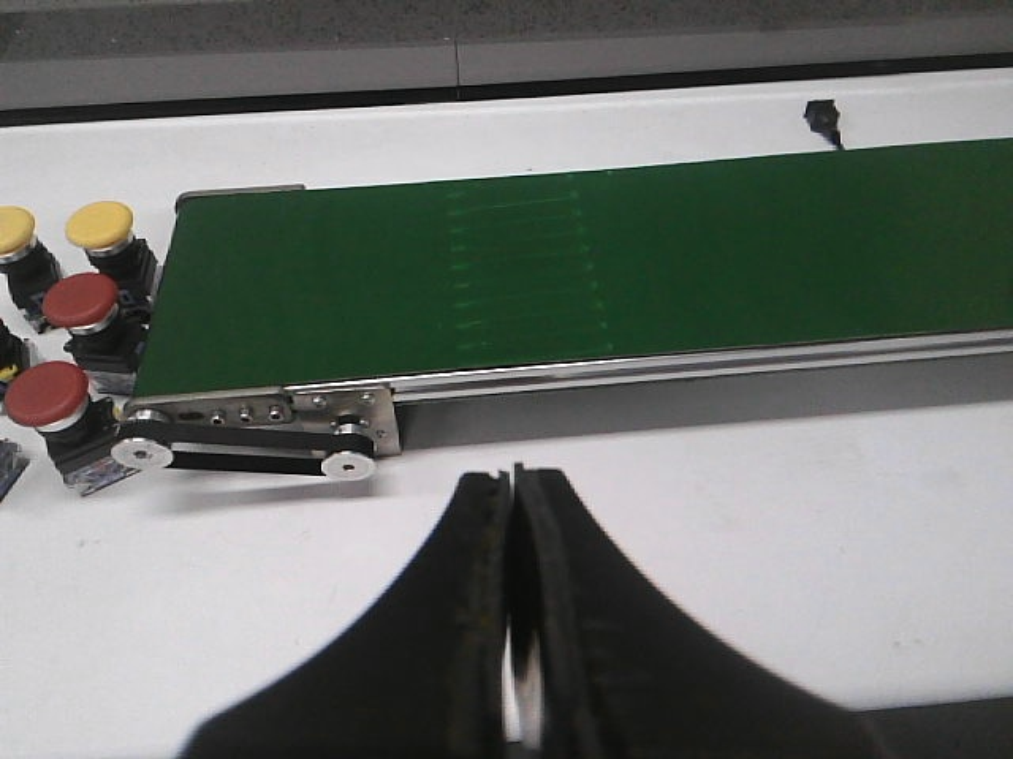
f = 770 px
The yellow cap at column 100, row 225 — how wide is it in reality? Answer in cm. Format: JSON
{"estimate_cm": 4}
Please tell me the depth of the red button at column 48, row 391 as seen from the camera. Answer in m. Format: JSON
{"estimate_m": 0.38}
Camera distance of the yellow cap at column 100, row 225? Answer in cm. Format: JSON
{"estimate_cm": 46}
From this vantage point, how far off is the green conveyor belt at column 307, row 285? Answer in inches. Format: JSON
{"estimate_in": 17}
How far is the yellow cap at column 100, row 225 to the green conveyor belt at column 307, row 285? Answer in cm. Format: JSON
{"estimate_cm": 13}
